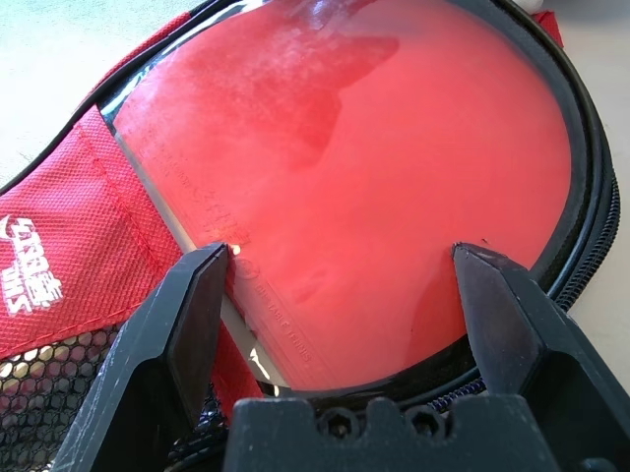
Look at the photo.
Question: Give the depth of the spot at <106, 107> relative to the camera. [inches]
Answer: About 5.5 in.

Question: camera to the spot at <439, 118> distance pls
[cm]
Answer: About 13.2 cm.

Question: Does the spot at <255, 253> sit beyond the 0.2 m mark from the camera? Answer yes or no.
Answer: No.

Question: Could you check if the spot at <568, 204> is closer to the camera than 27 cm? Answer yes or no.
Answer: Yes.

